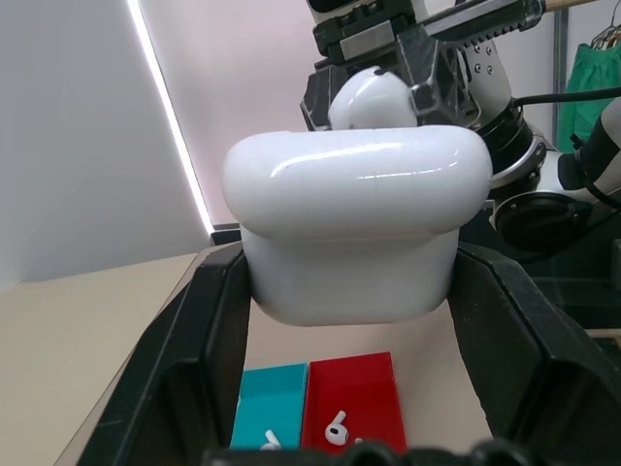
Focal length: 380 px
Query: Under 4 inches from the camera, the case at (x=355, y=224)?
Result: yes
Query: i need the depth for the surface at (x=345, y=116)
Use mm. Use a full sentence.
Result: Looking through the camera, the surface at (x=345, y=116) is about 92 millimeters away.
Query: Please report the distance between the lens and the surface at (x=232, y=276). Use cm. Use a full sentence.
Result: The surface at (x=232, y=276) is at a depth of 8.1 centimeters.
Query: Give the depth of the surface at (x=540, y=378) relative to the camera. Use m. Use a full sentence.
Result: The distance from the camera to the surface at (x=540, y=378) is 0.060 meters.
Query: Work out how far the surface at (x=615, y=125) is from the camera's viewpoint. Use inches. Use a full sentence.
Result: The distance from the camera to the surface at (x=615, y=125) is 10.2 inches.
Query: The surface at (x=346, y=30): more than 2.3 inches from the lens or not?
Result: yes
